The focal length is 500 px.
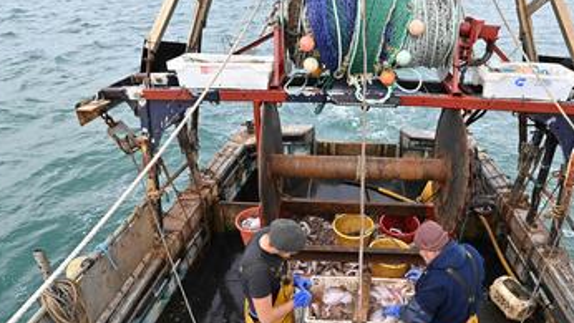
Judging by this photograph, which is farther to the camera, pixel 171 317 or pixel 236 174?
pixel 236 174

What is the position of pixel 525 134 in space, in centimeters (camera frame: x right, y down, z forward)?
(340, -38, 677)

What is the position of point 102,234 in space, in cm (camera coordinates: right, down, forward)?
(-390, 155, 1155)

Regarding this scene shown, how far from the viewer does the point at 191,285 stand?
668 centimetres

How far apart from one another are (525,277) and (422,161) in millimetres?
2046

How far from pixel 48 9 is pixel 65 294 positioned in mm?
47415

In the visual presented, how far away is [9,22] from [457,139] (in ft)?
128

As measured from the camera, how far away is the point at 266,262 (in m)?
3.97

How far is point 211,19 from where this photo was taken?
36.0 metres

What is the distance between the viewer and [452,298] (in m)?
3.78

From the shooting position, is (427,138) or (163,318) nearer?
(163,318)

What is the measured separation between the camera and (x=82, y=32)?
34552mm

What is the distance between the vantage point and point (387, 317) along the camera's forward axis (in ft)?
14.4

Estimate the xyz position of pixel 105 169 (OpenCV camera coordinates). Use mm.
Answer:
(-4996, 201, 14960)

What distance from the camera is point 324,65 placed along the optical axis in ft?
17.0

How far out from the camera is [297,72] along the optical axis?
5844mm

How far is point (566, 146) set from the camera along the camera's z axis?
16.6 feet

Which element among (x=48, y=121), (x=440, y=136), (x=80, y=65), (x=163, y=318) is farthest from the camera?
(x=80, y=65)

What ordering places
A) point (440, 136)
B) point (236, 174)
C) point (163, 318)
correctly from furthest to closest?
point (236, 174) > point (440, 136) > point (163, 318)

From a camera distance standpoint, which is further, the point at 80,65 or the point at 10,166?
the point at 80,65

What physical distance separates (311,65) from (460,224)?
2980mm

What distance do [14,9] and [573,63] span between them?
160 ft

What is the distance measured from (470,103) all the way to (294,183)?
426cm
